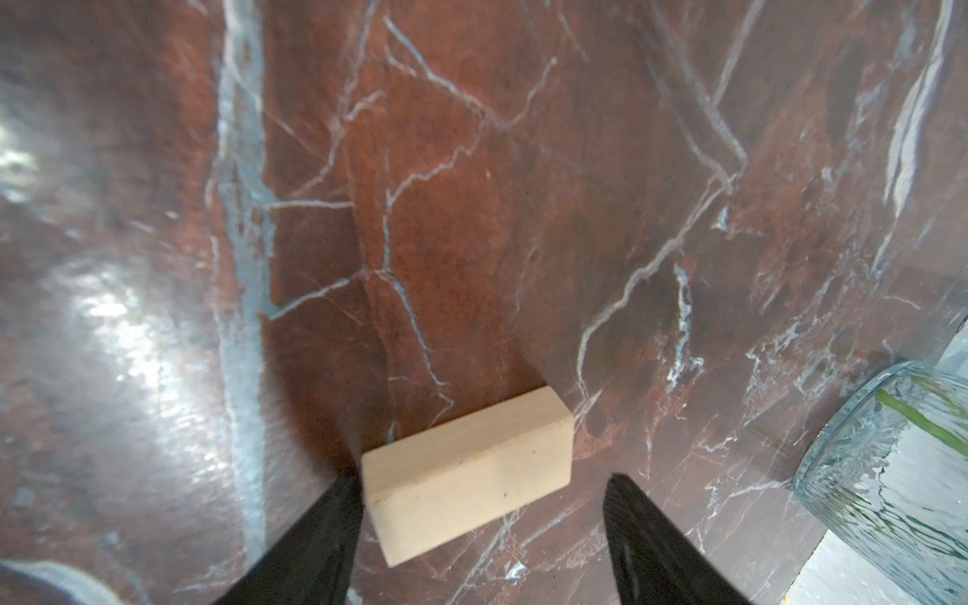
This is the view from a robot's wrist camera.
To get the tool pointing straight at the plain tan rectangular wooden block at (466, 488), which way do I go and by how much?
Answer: left: 0.004m, then up: 0.005m
